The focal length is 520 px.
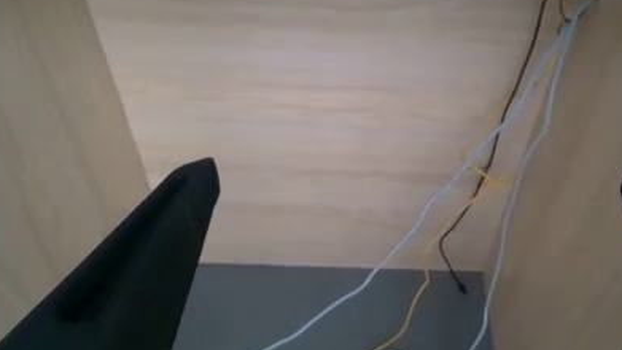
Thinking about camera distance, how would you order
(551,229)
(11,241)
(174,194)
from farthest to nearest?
1. (551,229)
2. (11,241)
3. (174,194)

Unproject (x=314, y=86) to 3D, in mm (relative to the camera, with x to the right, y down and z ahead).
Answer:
(13, -152, 966)

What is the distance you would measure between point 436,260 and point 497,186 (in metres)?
0.278

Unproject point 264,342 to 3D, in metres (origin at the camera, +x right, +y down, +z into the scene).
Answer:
(-0.094, 0.377, 1.200)

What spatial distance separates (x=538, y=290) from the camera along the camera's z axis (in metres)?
0.900

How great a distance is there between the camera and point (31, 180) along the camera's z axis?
778mm

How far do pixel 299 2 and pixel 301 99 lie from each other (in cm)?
18.5

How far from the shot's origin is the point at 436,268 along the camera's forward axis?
1277 millimetres

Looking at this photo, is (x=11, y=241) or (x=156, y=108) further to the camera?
(x=156, y=108)

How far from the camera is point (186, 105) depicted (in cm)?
102.6

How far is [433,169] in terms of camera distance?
1066mm

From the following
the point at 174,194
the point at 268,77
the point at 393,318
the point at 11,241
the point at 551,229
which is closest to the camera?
the point at 174,194

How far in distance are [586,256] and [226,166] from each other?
0.704m

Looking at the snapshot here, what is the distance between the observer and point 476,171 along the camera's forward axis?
1.048 meters

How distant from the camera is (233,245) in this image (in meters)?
1.301

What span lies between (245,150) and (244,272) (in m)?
0.372

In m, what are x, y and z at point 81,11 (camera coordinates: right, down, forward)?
(-0.343, -0.247, 0.897)

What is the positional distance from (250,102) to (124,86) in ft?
0.713

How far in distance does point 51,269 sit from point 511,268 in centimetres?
81.5

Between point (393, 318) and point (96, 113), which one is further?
point (393, 318)

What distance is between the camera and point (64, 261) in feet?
2.833

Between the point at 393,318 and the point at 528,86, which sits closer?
the point at 528,86

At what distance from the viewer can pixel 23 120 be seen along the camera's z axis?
2.500 ft
